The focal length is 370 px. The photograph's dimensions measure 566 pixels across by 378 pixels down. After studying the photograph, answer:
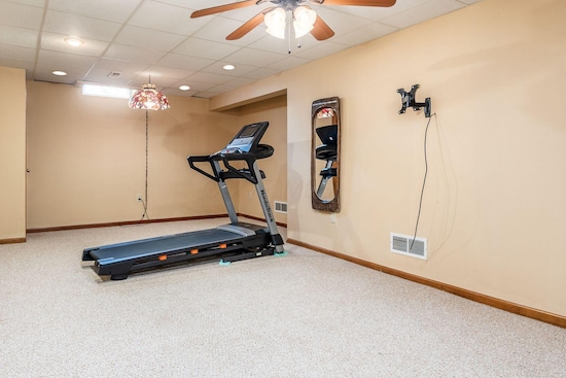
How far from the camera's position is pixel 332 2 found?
2549 mm

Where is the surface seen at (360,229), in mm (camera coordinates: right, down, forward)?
(923, 480, 4440)

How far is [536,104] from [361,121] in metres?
1.79

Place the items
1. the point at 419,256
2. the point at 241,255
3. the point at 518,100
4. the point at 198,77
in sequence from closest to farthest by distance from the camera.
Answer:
1. the point at 518,100
2. the point at 419,256
3. the point at 241,255
4. the point at 198,77

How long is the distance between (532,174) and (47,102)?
23.0 ft

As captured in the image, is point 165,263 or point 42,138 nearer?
point 165,263

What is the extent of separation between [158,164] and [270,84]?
3.04 meters

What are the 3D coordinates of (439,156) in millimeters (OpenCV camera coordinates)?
(1508, -317, 3610)

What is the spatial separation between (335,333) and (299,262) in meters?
1.90

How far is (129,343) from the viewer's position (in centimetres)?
237

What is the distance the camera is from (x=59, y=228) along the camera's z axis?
6383 mm

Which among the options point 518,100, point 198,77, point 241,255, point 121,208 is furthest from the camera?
point 121,208

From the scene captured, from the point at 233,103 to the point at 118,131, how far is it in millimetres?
2263

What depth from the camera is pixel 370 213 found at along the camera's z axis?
4310 millimetres

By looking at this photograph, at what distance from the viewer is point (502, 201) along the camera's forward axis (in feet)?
10.4

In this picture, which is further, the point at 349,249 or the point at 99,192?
the point at 99,192

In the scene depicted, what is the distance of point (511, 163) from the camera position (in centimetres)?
309

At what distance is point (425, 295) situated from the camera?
3427mm

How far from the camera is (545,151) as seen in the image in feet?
9.50

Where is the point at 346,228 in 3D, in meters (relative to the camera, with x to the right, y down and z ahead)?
(0.78, 0.49, 4.63)

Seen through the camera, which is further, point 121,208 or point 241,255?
point 121,208

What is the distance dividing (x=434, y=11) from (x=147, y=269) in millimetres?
3843

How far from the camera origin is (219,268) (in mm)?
4167
